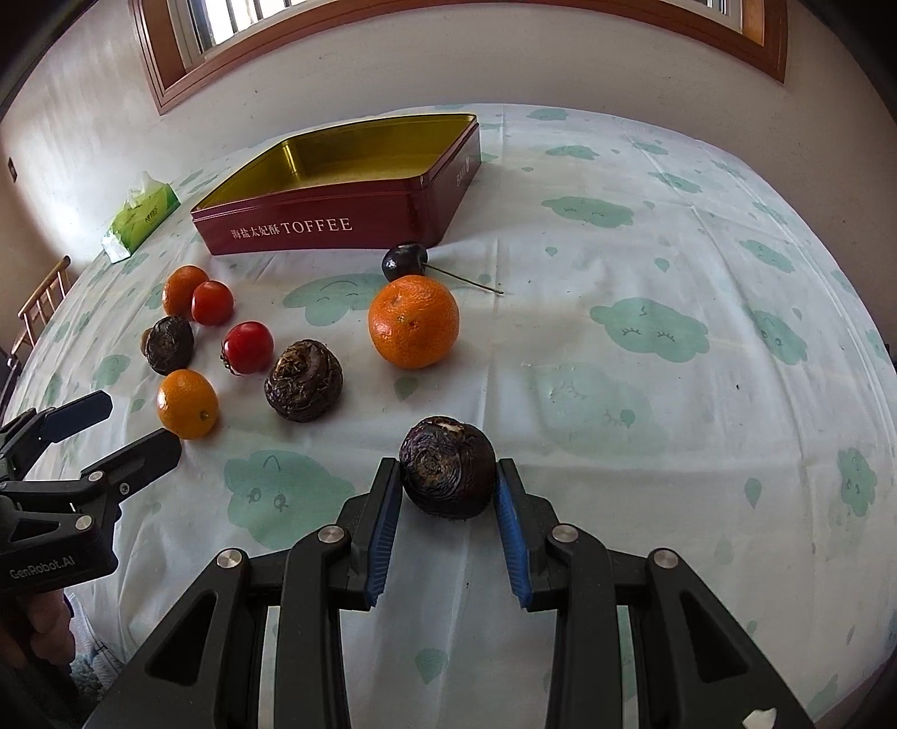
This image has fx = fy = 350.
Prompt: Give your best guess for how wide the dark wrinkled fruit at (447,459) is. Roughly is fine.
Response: 0.03 meters

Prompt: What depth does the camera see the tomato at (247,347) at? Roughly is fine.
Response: 0.16 meters

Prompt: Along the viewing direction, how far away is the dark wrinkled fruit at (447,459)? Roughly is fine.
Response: 0.11 meters

